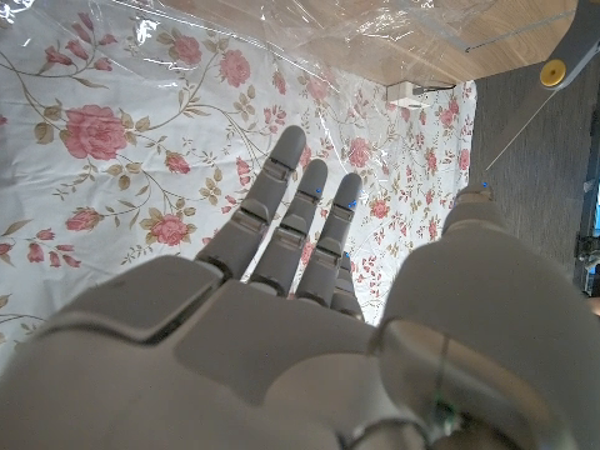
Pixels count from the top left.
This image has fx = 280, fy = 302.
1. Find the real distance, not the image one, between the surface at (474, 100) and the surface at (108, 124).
That's roughly 120.9cm.
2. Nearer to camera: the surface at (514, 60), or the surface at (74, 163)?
The nearer one is the surface at (74, 163).
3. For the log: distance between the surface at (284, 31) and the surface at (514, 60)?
Close to 57.6cm.
